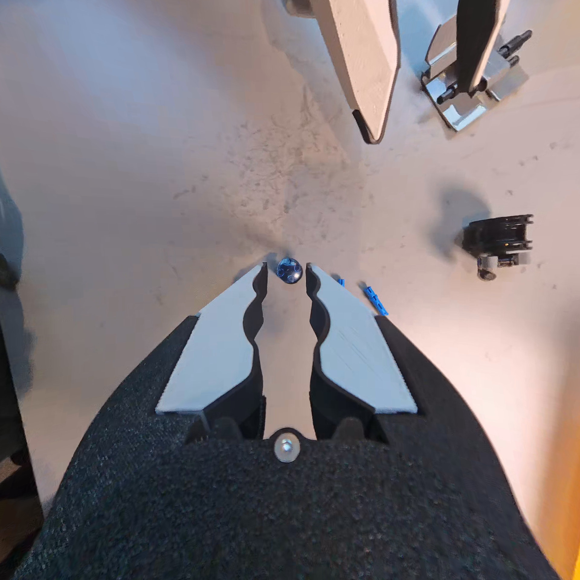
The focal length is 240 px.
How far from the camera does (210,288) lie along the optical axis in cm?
16.5

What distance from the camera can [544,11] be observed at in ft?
0.504

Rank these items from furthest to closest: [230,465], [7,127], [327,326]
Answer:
1. [7,127]
2. [327,326]
3. [230,465]

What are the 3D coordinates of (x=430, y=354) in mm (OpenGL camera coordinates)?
(102, -47, -177)

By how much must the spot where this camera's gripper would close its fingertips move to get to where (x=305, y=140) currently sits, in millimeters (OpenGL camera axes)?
(10, 82, -4)

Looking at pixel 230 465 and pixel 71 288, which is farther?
pixel 71 288

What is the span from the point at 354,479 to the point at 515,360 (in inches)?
8.05

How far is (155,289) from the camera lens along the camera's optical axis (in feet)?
0.537

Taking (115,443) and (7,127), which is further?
(7,127)

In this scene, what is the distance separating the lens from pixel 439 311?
0.174 metres

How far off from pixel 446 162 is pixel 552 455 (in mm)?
238

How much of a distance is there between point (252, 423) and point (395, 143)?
0.708 feet

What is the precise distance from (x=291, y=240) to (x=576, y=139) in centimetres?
20.3

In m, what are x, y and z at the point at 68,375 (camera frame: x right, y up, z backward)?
(-0.152, -0.058, -0.167)

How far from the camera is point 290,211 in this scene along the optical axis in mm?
162

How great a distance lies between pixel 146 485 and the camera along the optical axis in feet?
0.150

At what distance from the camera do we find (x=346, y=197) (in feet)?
0.532

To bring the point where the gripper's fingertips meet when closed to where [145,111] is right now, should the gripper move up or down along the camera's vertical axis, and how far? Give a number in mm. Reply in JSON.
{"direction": "up", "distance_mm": 96}

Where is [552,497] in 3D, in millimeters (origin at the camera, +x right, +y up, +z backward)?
(209, -165, -194)

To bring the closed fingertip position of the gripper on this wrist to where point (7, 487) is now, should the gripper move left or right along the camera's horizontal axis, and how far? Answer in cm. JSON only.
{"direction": "left", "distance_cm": 21.6}

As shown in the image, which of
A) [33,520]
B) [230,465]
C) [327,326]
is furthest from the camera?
[33,520]

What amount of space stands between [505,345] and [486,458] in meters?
0.169

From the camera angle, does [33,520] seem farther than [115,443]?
Yes

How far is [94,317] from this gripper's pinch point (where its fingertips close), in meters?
0.136

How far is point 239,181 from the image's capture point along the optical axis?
6.23 inches

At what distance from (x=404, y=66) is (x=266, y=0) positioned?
94mm

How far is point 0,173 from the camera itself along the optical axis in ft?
0.497
